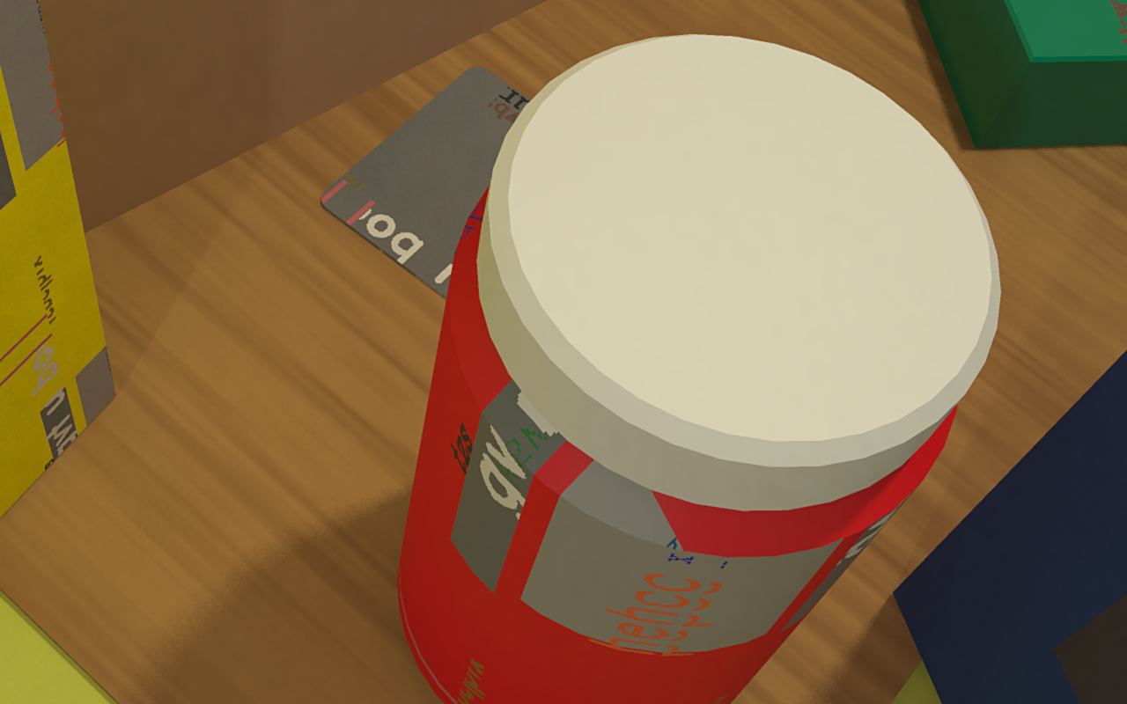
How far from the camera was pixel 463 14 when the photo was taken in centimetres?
32.2

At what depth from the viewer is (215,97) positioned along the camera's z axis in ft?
0.930

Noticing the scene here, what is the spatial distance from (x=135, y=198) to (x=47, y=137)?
0.090 m

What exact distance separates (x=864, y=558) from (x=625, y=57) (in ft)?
0.454

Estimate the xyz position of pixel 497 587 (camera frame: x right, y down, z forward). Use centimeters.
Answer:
(-0.9, 3.2, 19.5)

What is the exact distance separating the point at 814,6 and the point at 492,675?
206 millimetres

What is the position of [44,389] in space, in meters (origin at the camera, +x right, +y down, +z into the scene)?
(-0.087, 0.006, 0.242)

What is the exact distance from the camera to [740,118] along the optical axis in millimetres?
173

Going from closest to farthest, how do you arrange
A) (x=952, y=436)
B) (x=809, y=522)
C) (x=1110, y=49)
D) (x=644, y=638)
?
(x=809, y=522) < (x=644, y=638) < (x=952, y=436) < (x=1110, y=49)

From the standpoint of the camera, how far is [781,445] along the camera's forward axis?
0.151m

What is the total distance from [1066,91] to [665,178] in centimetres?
19.3

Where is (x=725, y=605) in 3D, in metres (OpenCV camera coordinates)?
(0.020, 0.032, 0.179)

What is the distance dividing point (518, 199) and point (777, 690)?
0.444 feet

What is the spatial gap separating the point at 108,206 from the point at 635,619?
156 mm

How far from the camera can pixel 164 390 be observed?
273 millimetres

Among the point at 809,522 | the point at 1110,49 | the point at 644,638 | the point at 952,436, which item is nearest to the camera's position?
the point at 809,522

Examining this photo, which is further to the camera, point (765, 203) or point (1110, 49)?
point (1110, 49)

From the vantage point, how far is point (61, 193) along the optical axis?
0.699 feet

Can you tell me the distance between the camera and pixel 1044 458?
0.728 ft

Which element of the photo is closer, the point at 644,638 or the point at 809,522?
the point at 809,522

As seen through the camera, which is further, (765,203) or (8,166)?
(8,166)

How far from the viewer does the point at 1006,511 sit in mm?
234

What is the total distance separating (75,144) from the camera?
0.871ft
